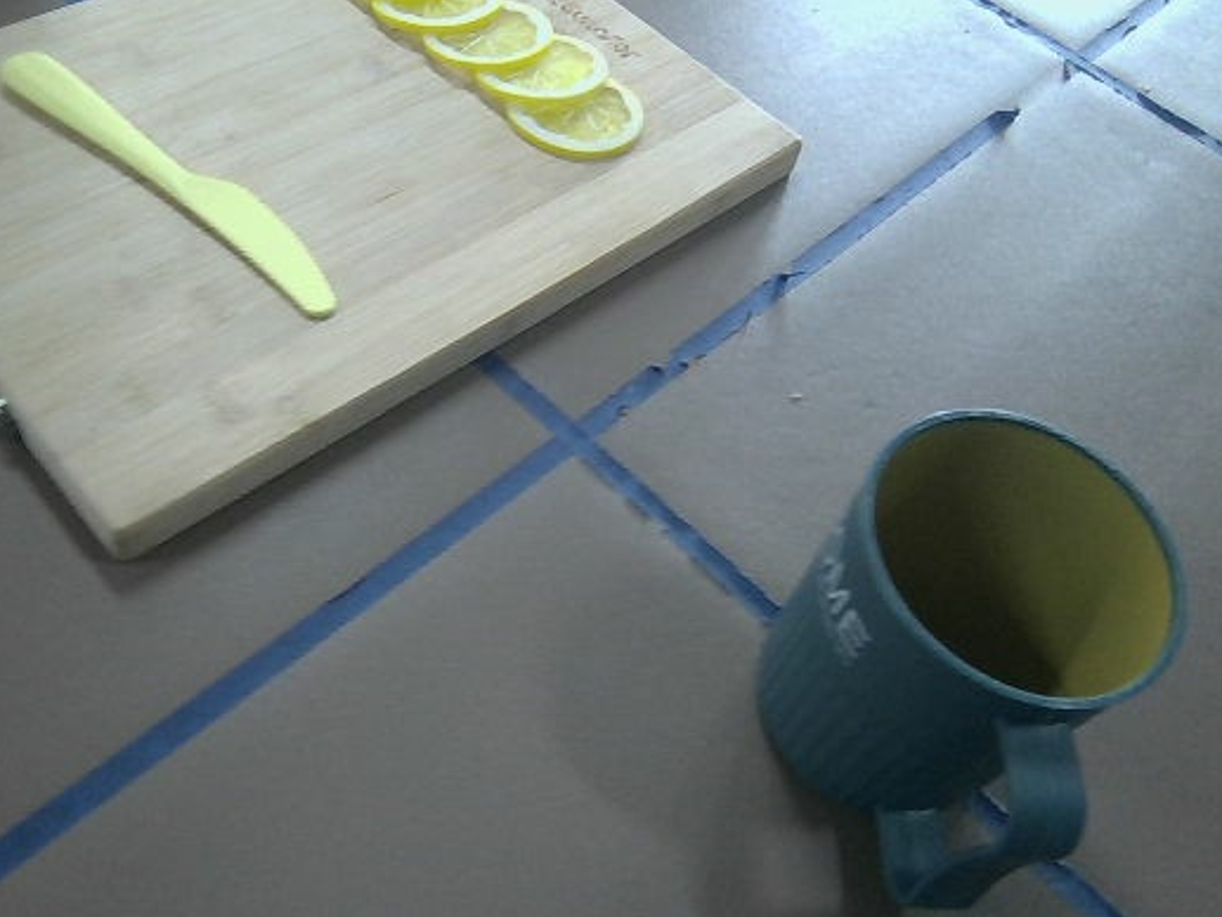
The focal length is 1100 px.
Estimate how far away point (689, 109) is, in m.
0.485
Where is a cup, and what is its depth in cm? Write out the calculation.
Pixel: (993, 596)
Endpoints: (875, 812), (1098, 458)
Size in pixels = √((1098 - 875)² + (812 - 458)²) = 418 px
True size ≈ 11.3 cm
Depth = focal length × true size / size in pixels = 1100 × 11.3 / 418 = 29.7 cm
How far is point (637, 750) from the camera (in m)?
0.322
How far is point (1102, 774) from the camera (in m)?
0.339
